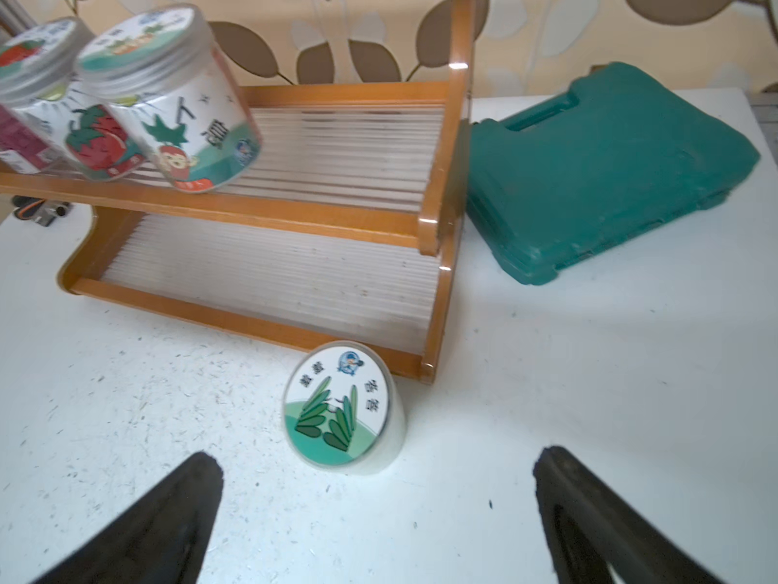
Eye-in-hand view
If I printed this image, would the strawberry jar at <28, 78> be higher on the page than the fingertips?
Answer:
yes
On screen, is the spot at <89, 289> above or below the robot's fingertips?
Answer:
above
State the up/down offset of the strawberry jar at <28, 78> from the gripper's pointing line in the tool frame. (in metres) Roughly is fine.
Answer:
up 0.11
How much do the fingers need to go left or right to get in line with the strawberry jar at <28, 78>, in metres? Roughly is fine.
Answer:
left 0.24
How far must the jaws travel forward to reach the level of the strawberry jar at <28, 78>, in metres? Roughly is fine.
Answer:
0.20
